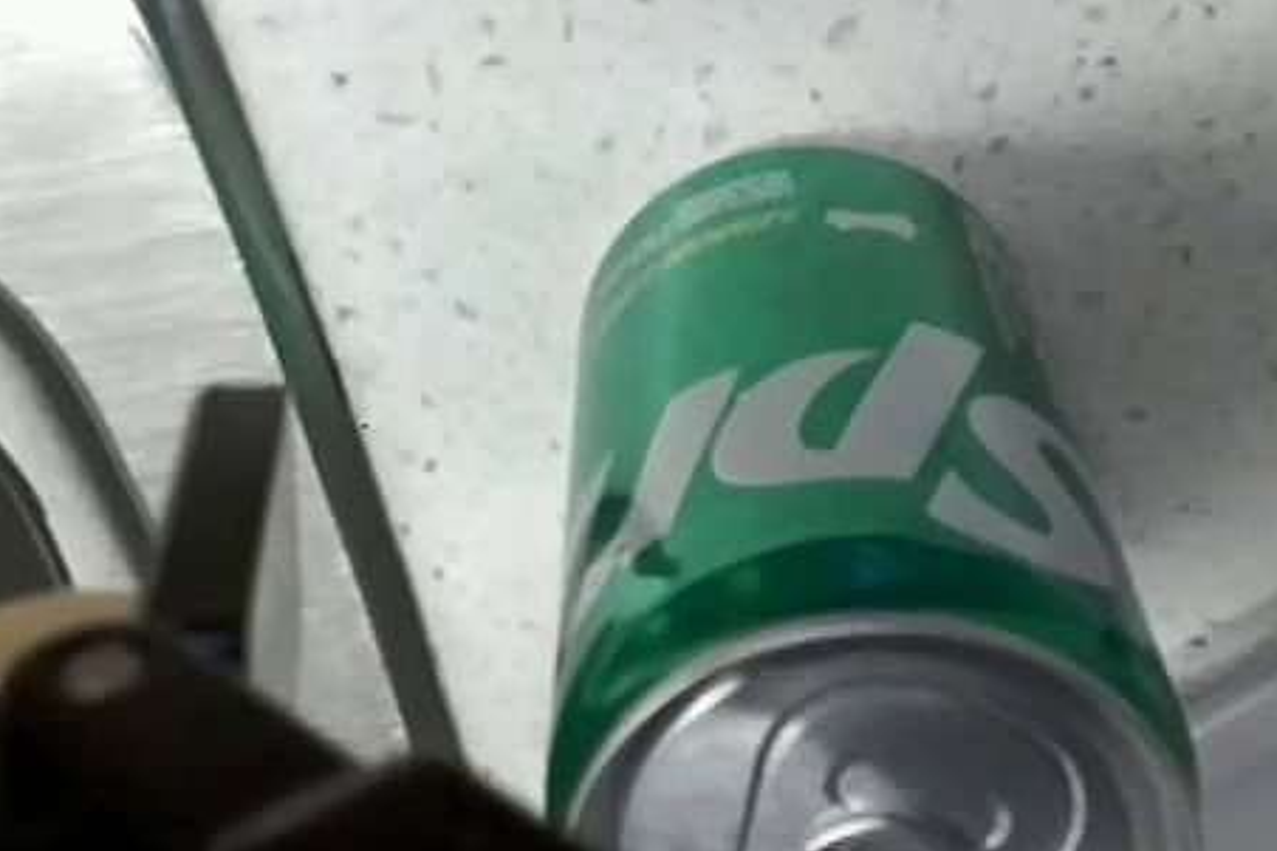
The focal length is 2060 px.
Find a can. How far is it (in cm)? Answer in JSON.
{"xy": [863, 688], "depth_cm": 17.0}
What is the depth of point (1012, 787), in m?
0.173
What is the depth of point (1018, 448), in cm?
19.5
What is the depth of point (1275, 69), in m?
0.250
